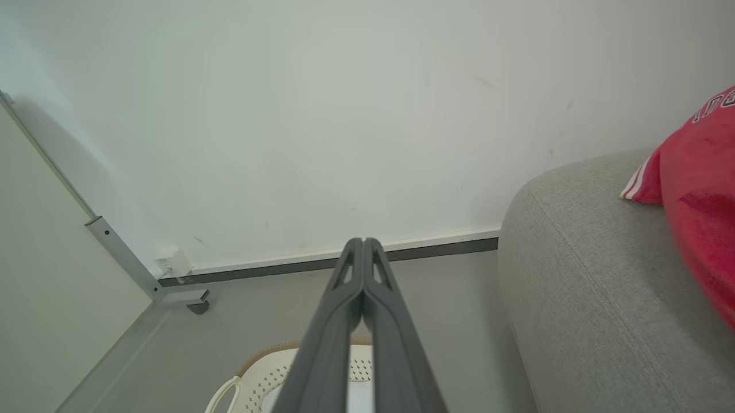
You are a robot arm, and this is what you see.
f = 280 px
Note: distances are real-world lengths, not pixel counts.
### Distance between pixel [220, 110] and pixel [212, 270] please
Use a full sentence.
The estimated distance from pixel [212, 270] to pixel [220, 110] is 22.0 in.

### Camera-to-pixel [220, 110] range? Use a full sentence.
Seen from the camera, pixel [220, 110] lies at a depth of 26.1 in.

### Work out how far pixel [212, 270] is from the camera's viewpoint. Use a full sentence.
Pixel [212, 270] has a depth from the camera of 38.3 in.

### What's the z-distance of pixel [135, 41] from the camera? Use a full sentence.
Along the camera's viewing axis, pixel [135, 41] is 23.6 in out.

### Pixel [132, 45] and pixel [63, 127]: which is further from the camera? Use a full sentence.
Between pixel [132, 45] and pixel [63, 127], the greater distance from the camera belongs to pixel [63, 127].

### How far is pixel [63, 127] to pixel [531, 332]? Use a full sentence.
Measured in 3D, the distance from pixel [63, 127] to pixel [531, 332] is 47.7 in.

